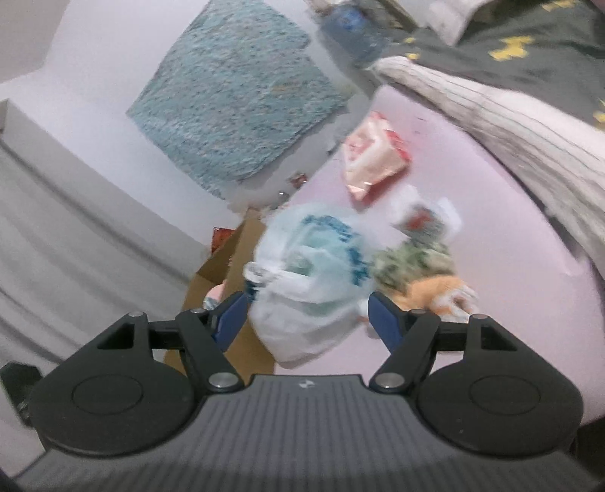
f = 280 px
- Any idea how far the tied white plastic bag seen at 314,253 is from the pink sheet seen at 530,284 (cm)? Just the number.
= 26.5
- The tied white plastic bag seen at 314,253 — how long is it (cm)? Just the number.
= 23.1
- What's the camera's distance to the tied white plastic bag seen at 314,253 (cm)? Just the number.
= 37.1
